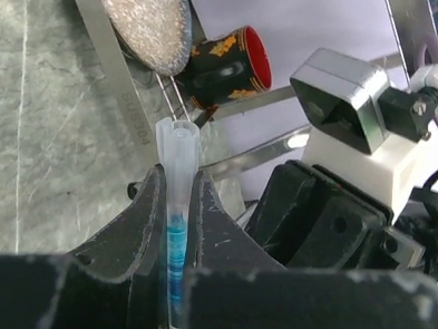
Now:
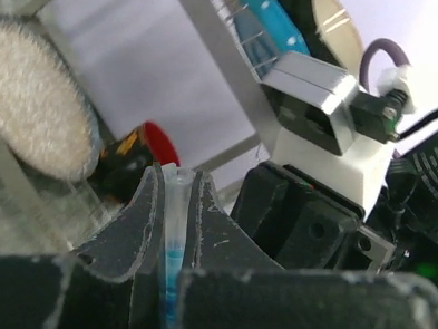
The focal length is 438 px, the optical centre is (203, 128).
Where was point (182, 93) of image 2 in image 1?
[283, 3]
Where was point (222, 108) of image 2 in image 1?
[325, 29]
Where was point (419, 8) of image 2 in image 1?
out of view
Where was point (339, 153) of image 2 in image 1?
moved
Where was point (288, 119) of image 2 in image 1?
moved
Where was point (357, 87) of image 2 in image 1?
moved
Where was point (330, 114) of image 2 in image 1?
moved
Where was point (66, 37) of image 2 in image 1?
out of view
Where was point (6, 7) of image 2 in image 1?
out of view
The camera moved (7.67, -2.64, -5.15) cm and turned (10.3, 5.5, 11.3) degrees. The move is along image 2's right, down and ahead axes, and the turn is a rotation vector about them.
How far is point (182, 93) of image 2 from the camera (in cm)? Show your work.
Match in image 1: (283, 3)
Lens distortion: small
Without the rotation = (283, 3) rotated by (-10.3, -5.5, -11.3) degrees = (221, 77)
Disparity in x = 221 - 182 = 39 px
Pixels from centre = 221 - 203 = 18 px
Depth = (focal length * move right - pixels from centre * move ahead) / disparity = (438 * 7.67 - 18 * (-5.15)) / 39 = (3359.46 - (-92.7)) / 39 = 3452.16 / 39 = 88.5 cm
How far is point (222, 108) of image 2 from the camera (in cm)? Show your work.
Match in image 1: (325, 29)
Lens distortion: small
Without the rotation = (325, 29) rotated by (-10.3, -5.5, -11.3) degrees = (265, 93)
Disparity in x = 265 - 222 = 43 px
Pixels from centre = 265 - 203 = 62 px
Depth = (focal length * move right - pixels from centre * move ahead) / disparity = (438 * 7.67 - 62 * (-5.15)) / 43 = (3359.46 - (-319.3)) / 43 = 3678.76 / 43 = 85.6 cm
